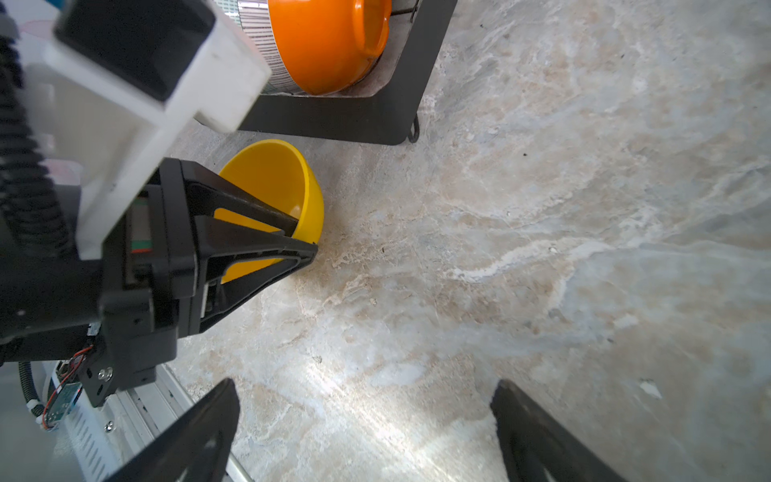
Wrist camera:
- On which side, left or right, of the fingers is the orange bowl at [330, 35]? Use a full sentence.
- Relative to the gripper, the orange bowl at [330, 35] is on the left.
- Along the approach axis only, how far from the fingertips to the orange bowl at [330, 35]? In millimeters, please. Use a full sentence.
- The axial distance from the jaws to the orange bowl at [330, 35] is 179 mm.
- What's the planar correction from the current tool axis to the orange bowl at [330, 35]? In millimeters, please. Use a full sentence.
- It's 30 mm left and 125 mm up in the gripper's frame.
